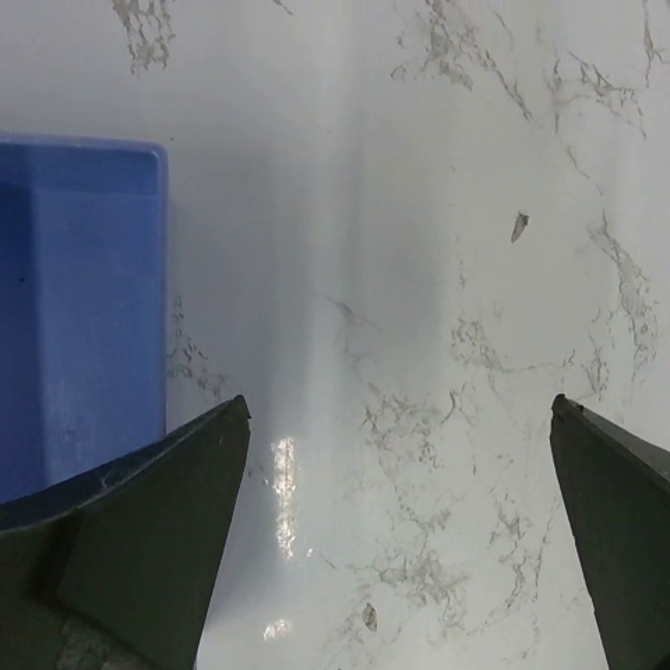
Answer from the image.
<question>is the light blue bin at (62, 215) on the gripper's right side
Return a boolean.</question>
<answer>false</answer>
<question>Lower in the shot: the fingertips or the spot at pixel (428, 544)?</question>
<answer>the spot at pixel (428, 544)</answer>
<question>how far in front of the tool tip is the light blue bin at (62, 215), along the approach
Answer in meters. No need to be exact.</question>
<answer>0.06 m</answer>
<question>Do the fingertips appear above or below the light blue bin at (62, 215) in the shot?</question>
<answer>below</answer>
